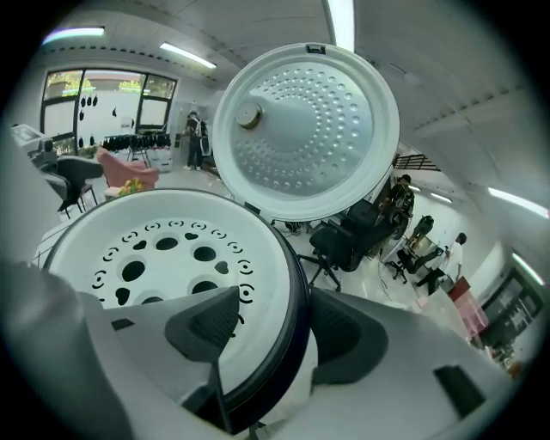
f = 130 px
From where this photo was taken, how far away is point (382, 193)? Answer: 4.15 m
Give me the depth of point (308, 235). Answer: 2.26 m
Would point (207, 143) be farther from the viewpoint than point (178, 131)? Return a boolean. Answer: true
